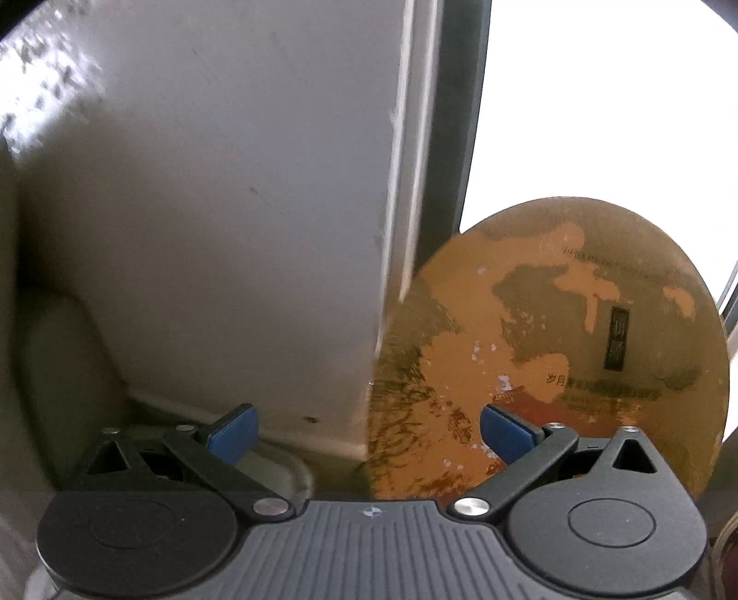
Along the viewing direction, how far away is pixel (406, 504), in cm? Somewhere near 6.0 centimetres.
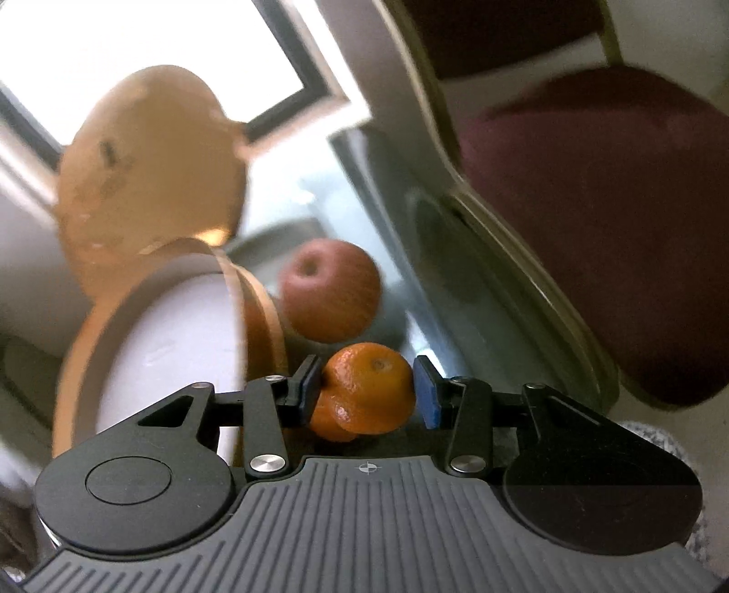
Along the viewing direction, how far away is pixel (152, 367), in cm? Somewhere near 33.0 centimetres.
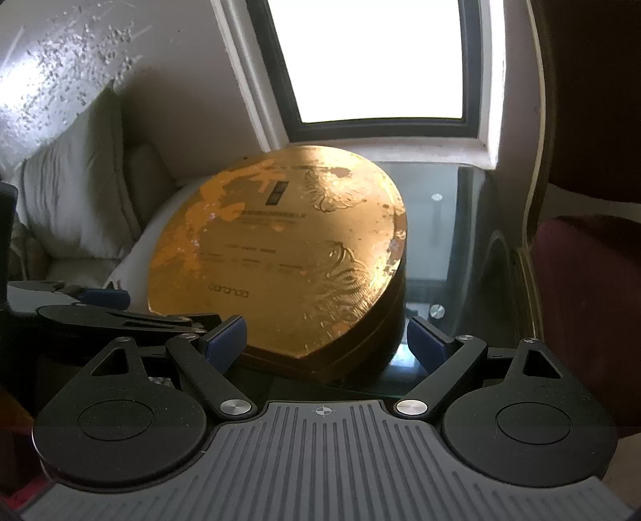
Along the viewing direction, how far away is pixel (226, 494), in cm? Somewhere near 3.5 centimetres.
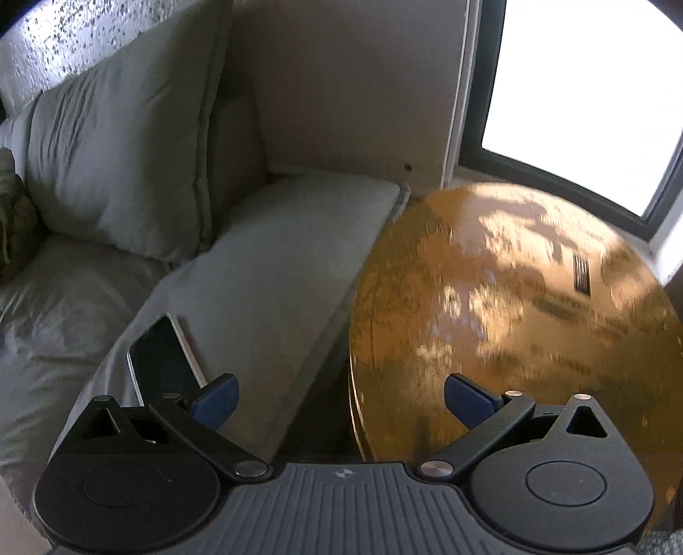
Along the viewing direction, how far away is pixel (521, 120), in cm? Somewhere near 46.3 centimetres.
